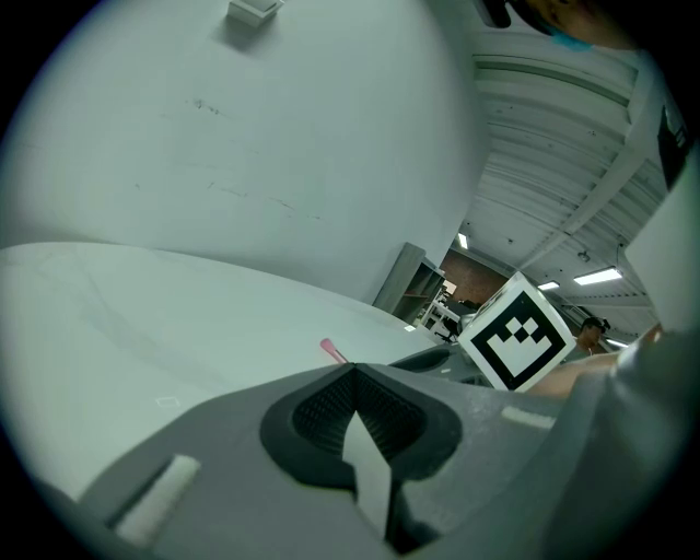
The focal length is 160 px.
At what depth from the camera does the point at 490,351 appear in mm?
82

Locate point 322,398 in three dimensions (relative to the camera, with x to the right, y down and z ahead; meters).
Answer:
(-0.014, 0.057, 0.070)

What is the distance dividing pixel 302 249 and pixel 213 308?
12.54 inches

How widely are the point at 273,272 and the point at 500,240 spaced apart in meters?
4.383

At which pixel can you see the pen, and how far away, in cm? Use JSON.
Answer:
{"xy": [331, 350], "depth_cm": 25.1}

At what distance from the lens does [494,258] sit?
373.1 cm

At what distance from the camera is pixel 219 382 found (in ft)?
0.400

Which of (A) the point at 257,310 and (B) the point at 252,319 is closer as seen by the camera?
(B) the point at 252,319

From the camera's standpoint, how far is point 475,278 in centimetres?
405.0

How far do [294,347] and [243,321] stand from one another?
0.086 m

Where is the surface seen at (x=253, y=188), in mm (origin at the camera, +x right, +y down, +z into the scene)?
(-221, -211, 311)

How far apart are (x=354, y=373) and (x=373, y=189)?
596mm

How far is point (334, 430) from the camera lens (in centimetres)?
7.6

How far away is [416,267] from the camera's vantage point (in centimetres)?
83.6

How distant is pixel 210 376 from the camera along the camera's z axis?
0.398 ft

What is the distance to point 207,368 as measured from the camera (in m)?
0.127

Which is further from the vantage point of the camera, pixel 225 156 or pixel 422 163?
pixel 422 163

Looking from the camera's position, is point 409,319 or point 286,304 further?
point 409,319
